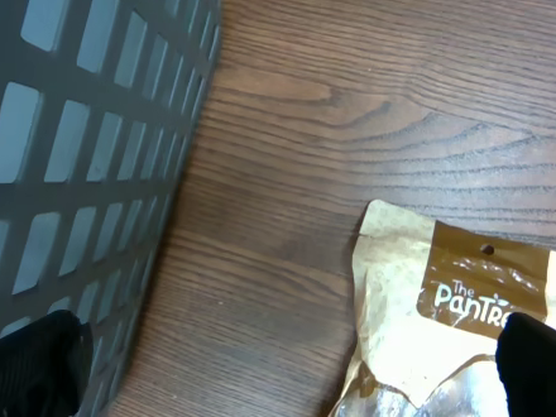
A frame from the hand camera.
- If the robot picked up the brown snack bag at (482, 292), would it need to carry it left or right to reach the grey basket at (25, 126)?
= left
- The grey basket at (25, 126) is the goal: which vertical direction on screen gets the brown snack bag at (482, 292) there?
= up
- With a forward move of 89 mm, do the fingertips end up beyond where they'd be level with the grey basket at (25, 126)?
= Yes.
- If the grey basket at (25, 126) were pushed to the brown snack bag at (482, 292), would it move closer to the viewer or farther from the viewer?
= farther
